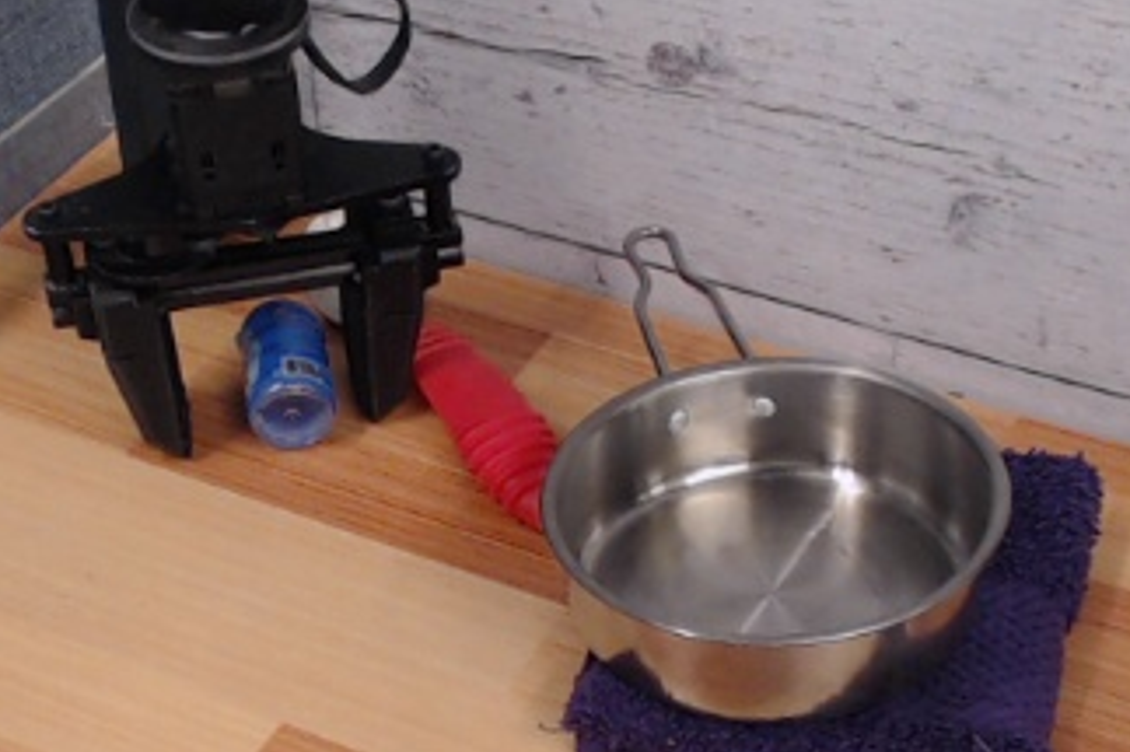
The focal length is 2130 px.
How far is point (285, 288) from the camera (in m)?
0.517
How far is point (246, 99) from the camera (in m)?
0.474
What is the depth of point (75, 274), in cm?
50.4
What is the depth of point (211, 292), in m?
0.513
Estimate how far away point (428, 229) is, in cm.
51.9
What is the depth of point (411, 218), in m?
0.511
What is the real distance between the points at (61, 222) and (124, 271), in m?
0.019
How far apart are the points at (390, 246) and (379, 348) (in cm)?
2.8
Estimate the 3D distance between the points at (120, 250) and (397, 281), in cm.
6.6
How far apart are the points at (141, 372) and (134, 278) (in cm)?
2.4
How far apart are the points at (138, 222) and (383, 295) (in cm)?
6.1
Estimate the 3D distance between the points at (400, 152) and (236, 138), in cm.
4.7
